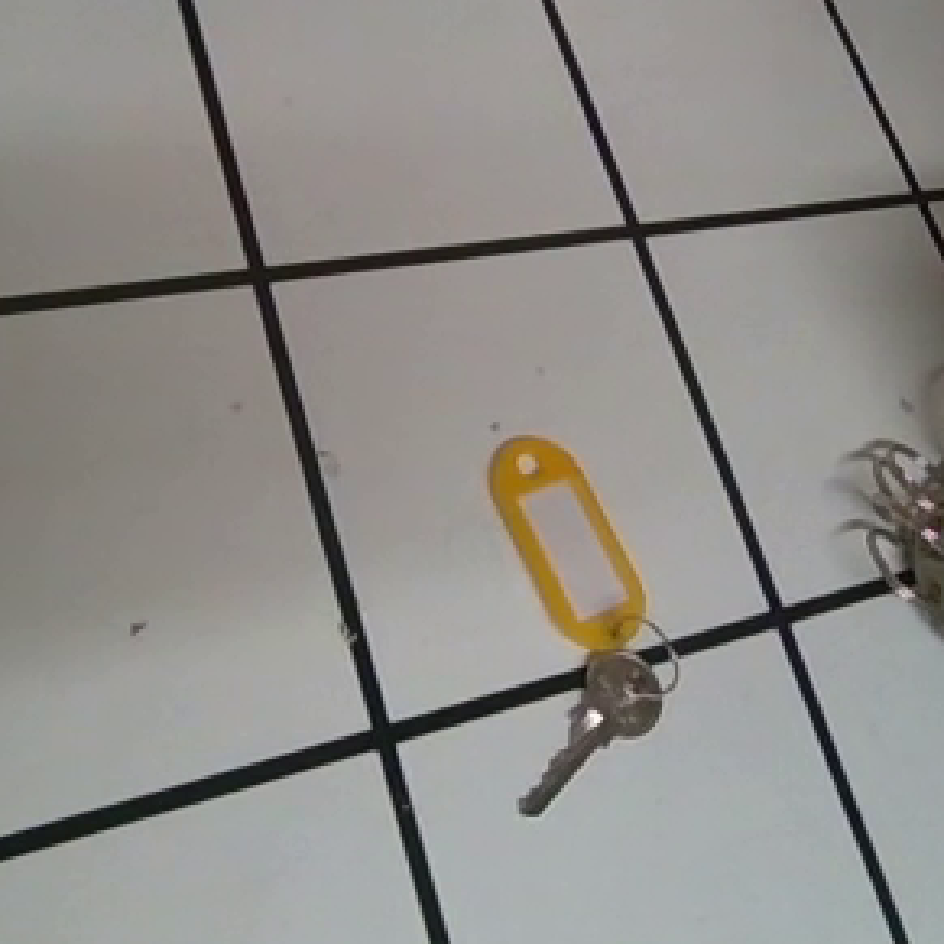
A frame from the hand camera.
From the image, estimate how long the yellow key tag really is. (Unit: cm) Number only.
5.0
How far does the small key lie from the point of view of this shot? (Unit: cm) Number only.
27.1
